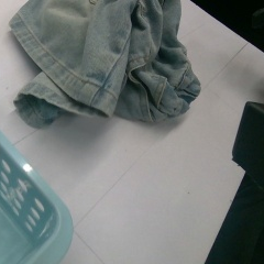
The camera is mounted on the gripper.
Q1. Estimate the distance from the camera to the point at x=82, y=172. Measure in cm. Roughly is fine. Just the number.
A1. 23

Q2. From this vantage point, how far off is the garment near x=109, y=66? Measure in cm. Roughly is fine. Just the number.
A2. 20

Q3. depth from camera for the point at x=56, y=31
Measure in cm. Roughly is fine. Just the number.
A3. 24

